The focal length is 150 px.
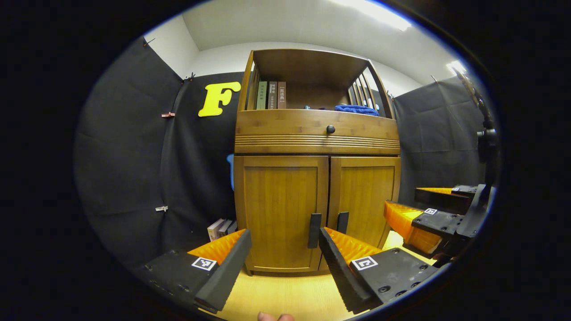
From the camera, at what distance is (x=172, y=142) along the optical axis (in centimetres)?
76.3

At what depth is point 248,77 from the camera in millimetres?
457

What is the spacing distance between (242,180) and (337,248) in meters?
0.350

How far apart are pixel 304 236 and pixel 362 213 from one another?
209 millimetres

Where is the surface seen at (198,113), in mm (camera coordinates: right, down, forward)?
(-606, -401, 811)

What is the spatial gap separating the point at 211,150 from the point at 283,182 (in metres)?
0.645

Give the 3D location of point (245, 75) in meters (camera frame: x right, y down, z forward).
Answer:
(-0.154, -0.393, 0.448)

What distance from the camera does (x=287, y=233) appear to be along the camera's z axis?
1.327 ft

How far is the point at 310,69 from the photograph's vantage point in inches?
24.16

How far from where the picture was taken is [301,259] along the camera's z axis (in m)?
0.405

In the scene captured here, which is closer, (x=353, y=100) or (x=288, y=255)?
(x=288, y=255)

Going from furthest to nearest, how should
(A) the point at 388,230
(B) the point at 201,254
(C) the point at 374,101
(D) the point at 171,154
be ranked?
(D) the point at 171,154, (C) the point at 374,101, (A) the point at 388,230, (B) the point at 201,254

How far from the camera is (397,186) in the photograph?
0.385m

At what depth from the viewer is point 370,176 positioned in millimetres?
396

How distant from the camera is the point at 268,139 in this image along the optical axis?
0.408 meters

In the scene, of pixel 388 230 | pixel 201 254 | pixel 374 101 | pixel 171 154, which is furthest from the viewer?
pixel 171 154

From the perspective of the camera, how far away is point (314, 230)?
369mm

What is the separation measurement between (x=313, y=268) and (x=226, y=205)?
0.675 meters

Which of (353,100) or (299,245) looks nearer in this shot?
(299,245)

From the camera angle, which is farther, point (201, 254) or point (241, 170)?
point (241, 170)

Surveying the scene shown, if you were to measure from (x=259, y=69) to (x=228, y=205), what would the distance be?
3.107ft

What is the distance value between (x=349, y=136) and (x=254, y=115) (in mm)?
300

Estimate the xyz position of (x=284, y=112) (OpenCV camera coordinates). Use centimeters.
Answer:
(0.0, -17.8, 41.4)
